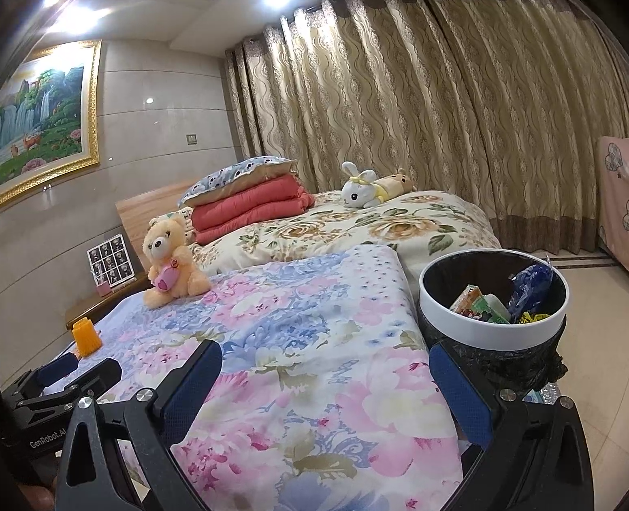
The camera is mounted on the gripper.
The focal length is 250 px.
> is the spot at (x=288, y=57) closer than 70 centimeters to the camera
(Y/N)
N
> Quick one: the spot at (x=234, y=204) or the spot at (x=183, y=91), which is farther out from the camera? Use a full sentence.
Of the two, the spot at (x=183, y=91) and the spot at (x=234, y=204), the farther is the spot at (x=183, y=91).
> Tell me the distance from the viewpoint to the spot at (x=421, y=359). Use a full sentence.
The range from the camera to the spot at (x=421, y=359) is 20.8 centimeters.
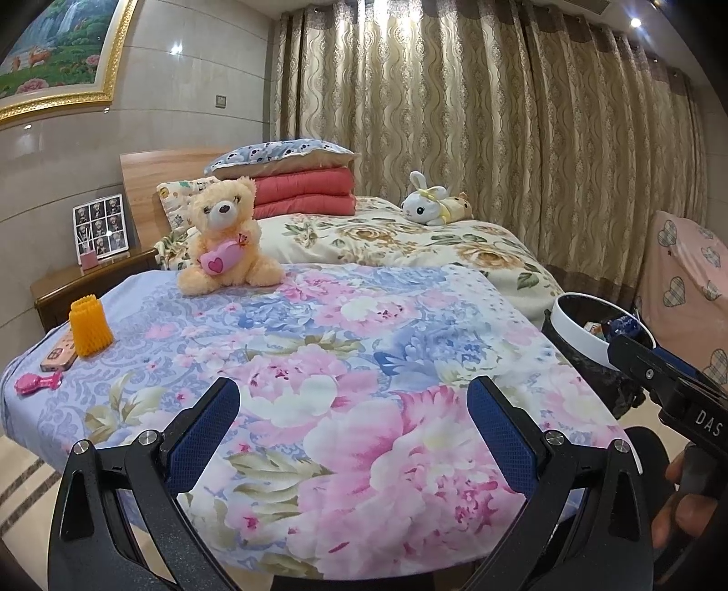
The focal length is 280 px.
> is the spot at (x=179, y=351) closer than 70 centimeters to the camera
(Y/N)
Y
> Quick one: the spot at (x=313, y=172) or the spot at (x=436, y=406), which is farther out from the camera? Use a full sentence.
Of the two, the spot at (x=436, y=406) and the spot at (x=313, y=172), the farther is the spot at (x=313, y=172).
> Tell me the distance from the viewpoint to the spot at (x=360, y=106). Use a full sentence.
The range from the camera to the spot at (x=360, y=106) is 149.0 centimeters.
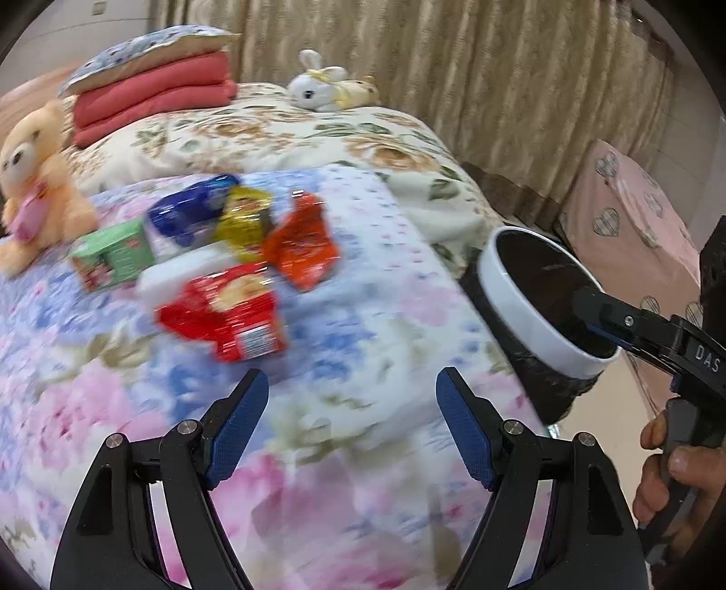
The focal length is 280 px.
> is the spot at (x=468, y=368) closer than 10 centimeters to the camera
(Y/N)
N
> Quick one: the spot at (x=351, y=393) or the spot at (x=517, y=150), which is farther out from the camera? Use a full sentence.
Of the two, the spot at (x=517, y=150) and the spot at (x=351, y=393), the farther is the spot at (x=517, y=150).
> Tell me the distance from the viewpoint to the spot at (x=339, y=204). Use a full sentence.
The range from the camera to the spot at (x=339, y=204) is 32.9 centimeters.
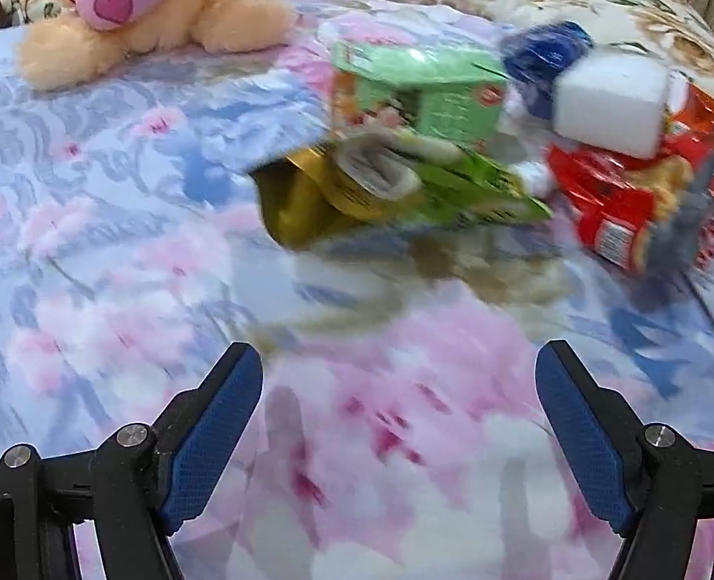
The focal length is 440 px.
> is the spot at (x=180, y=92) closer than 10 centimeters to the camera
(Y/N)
N
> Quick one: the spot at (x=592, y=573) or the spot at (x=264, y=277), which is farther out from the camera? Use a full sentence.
Of the two, the spot at (x=264, y=277) and the spot at (x=592, y=573), the farther is the spot at (x=264, y=277).
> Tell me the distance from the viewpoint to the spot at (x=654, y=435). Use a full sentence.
The range from the camera to the spot at (x=654, y=435) is 6.9 centimeters.
